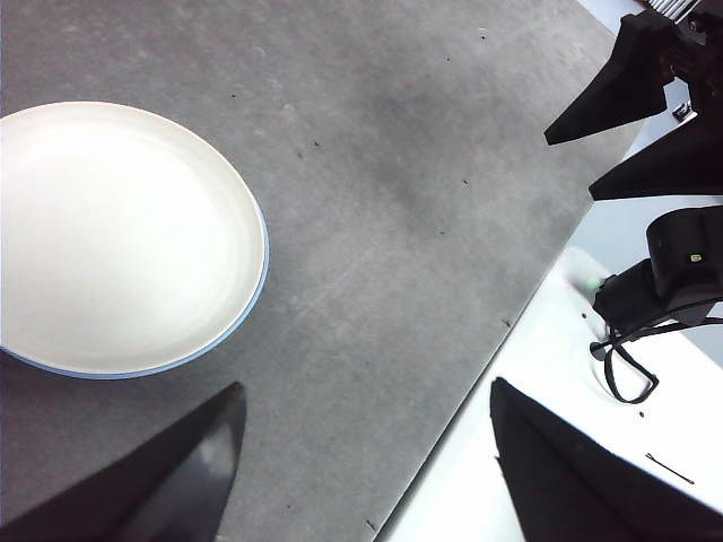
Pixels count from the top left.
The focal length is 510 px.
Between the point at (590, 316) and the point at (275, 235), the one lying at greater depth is the point at (590, 316).
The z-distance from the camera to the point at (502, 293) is 49.8 centimetres.
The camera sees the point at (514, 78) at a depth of 67.6 centimetres.
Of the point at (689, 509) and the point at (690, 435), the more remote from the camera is the point at (690, 435).
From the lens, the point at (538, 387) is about 46.2 centimetres away.
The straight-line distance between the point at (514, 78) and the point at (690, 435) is 46.5 centimetres.
